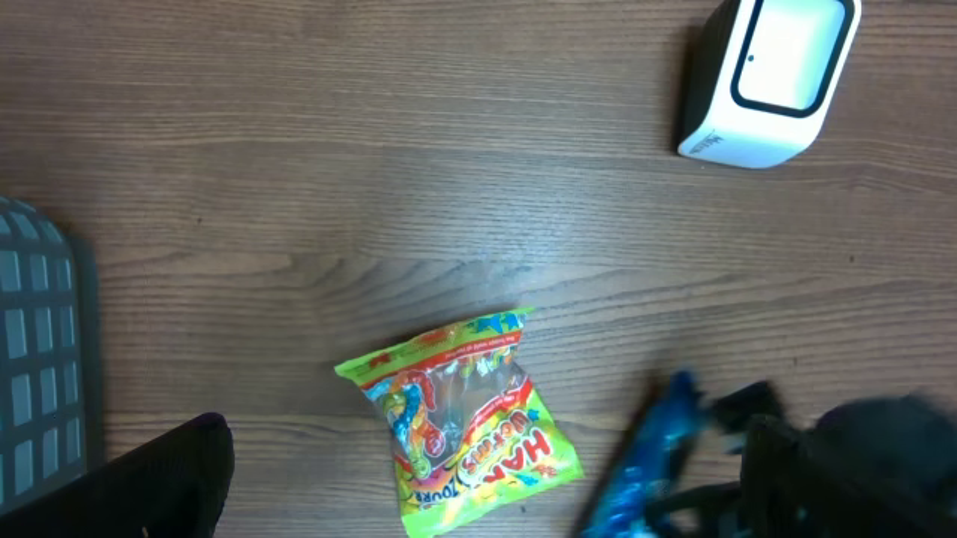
I want to point straight at the white barcode scanner. In my camera view, up or down? It has to go up to point at the white barcode scanner.
The gripper needs to line up with the white barcode scanner; what side-to-side move does that take? I need it in m. That's 0.206 m to the right.
Sideways, where's the gummy bag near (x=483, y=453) compared to the fingertips? I need it in m. 0.002 m to the right, roughly.
